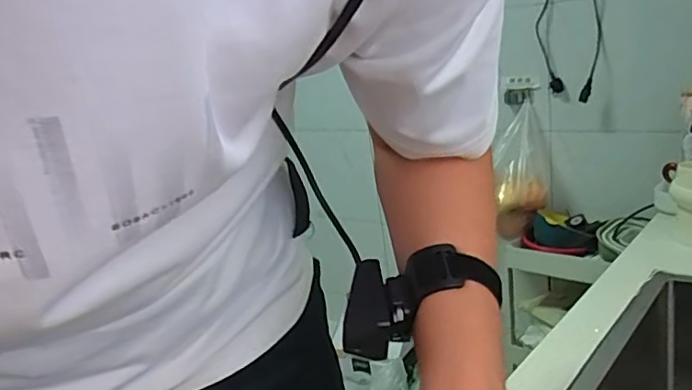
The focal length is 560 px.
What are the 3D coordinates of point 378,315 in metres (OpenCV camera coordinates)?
(0.022, 0.077, 0.353)

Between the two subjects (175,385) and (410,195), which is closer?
(410,195)

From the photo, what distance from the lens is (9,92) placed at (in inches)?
7.79

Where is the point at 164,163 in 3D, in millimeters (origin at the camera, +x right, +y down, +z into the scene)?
(-69, -11, 244)

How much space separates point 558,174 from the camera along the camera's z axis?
1444mm

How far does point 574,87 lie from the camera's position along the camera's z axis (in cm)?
132.5

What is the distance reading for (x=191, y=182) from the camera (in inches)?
10.37

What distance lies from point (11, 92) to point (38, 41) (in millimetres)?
19

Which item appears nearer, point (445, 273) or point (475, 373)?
point (475, 373)

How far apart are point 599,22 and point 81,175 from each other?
4.346 ft

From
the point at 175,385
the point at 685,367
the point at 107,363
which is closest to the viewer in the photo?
the point at 107,363

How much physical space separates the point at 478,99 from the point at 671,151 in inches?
37.29

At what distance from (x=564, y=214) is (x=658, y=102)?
36.3cm

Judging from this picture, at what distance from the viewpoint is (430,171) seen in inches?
16.28

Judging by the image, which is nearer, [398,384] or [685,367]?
[685,367]

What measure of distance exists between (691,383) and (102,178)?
77.9cm

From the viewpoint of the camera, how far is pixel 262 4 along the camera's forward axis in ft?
0.78

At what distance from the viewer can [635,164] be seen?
47.49 inches

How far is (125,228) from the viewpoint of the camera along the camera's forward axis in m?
0.26

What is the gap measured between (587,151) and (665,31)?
335mm

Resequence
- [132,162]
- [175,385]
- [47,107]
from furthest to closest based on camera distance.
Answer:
[175,385] → [132,162] → [47,107]

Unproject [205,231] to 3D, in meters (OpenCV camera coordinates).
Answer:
(-0.083, 0.024, 0.367)

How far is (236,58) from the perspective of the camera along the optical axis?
24.6 cm
